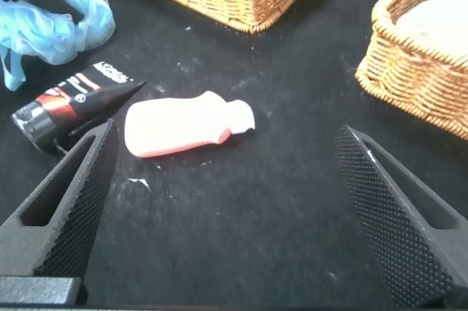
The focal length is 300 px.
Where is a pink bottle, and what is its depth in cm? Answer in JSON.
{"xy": [183, 125], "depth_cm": 26.4}
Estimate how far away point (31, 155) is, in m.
0.330
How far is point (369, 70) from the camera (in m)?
0.254
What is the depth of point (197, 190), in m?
0.262
